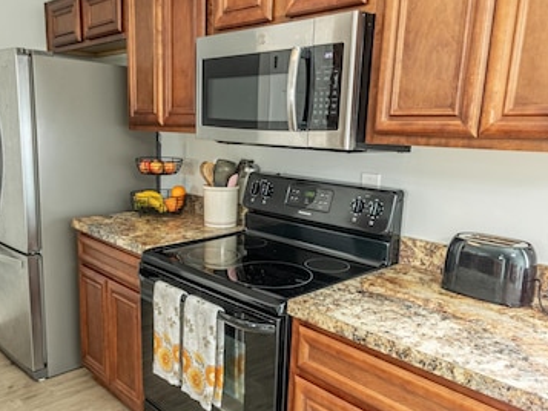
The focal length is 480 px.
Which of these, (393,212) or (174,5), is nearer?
(393,212)

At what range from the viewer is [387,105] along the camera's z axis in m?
1.50

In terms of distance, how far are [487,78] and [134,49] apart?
1.73m

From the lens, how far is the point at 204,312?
5.16 feet

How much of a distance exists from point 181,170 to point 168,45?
0.80 meters

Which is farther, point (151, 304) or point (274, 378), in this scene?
point (151, 304)

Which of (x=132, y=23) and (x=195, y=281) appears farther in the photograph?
(x=132, y=23)

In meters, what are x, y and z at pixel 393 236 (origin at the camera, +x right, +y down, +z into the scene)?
(0.44, 0.12, 1.79)

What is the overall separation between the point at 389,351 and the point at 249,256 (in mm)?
828

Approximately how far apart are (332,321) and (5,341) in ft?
7.52

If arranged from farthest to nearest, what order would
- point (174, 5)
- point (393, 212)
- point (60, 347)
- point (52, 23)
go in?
point (52, 23) > point (60, 347) > point (174, 5) > point (393, 212)

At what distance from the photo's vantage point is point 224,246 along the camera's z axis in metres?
2.04

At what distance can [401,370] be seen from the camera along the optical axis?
1169mm

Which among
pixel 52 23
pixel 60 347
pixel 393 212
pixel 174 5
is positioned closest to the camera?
pixel 393 212

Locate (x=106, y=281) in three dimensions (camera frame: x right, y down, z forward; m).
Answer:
(-0.81, 0.37, 2.25)

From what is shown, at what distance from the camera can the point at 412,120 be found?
1.45 meters

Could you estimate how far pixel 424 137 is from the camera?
4.72ft

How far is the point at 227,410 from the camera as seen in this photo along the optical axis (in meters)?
1.61

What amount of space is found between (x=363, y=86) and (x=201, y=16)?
87 cm

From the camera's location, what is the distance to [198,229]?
2.32 meters

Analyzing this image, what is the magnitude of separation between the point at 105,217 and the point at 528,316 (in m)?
2.01

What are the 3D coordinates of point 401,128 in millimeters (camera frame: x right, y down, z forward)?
(378, -231, 1475)

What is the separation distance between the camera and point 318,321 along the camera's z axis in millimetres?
1317
